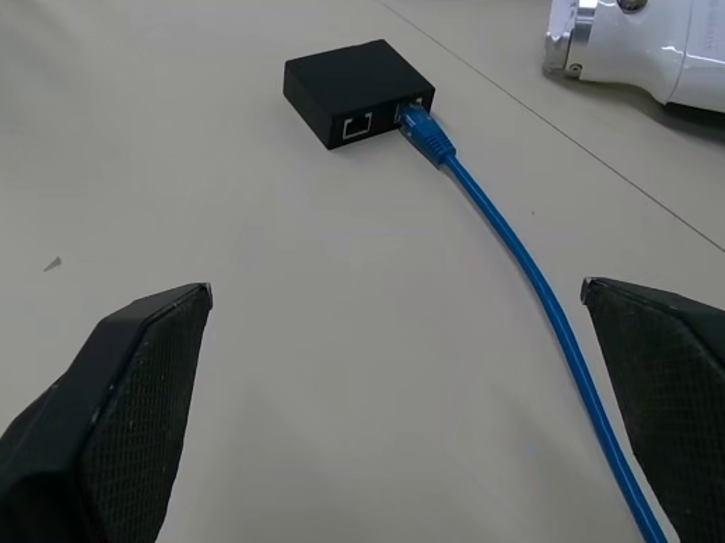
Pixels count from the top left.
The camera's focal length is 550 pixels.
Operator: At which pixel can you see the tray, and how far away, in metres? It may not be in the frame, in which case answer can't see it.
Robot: can't see it
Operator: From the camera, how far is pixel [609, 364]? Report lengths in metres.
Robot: about 0.098 meters
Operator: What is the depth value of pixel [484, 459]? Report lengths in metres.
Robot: about 0.161 meters
